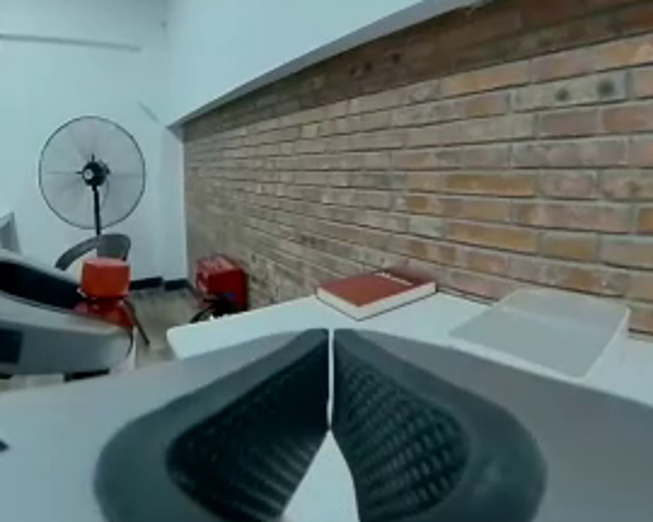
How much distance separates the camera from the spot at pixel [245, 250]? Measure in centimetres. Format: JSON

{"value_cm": 189.1}

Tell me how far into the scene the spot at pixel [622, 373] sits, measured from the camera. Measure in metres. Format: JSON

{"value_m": 0.477}

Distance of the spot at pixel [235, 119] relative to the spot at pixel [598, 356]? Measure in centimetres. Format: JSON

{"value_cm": 183.2}

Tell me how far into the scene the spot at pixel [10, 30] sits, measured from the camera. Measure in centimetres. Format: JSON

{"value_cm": 189.6}

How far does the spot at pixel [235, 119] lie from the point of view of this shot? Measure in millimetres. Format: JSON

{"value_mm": 1798}

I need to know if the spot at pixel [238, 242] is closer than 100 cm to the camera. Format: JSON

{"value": false}

